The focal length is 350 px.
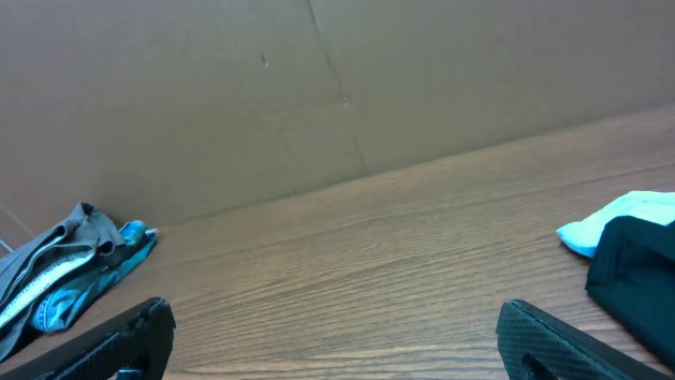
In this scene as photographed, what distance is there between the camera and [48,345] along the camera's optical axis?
48.8 cm

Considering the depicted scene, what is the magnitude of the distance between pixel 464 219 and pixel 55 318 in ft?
1.934

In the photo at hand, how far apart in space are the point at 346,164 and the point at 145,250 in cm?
41.3

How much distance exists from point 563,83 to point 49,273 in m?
0.843

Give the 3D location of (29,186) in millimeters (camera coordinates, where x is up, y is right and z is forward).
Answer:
(8, -676, 751)

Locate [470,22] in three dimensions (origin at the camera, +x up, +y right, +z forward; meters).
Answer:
(0.252, 0.199, 0.519)

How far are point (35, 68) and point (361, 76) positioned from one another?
0.585 m

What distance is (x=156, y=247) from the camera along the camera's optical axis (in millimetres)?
680

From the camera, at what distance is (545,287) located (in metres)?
0.307

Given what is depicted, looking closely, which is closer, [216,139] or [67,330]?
[67,330]

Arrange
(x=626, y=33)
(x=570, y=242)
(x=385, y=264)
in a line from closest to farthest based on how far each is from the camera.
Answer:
(x=570, y=242) → (x=385, y=264) → (x=626, y=33)

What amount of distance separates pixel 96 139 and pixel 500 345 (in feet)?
2.599

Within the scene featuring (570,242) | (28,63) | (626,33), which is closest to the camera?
(570,242)

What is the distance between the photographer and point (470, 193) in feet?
1.577

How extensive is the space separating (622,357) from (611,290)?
264 millimetres

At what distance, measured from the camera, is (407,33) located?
53.6cm

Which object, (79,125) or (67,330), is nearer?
(67,330)

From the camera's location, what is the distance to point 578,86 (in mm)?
545

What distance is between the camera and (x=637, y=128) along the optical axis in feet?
1.608

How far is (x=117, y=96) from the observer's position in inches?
24.76

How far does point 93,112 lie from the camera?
2.129 ft

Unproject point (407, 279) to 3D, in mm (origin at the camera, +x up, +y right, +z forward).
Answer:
(-96, 74, 372)
